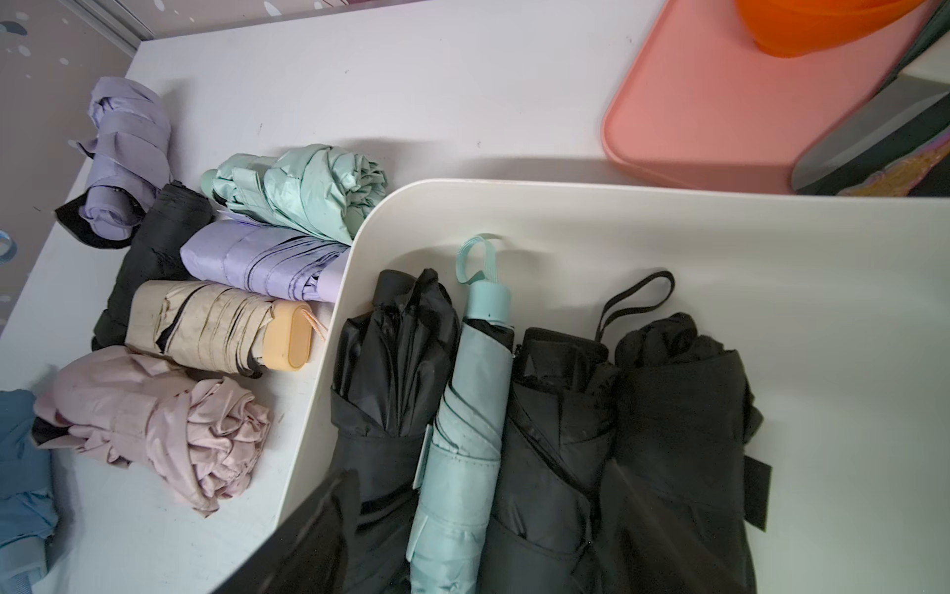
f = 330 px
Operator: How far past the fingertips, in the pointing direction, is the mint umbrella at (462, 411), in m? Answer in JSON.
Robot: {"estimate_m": 0.069}
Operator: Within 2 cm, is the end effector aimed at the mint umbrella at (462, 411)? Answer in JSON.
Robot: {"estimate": false}
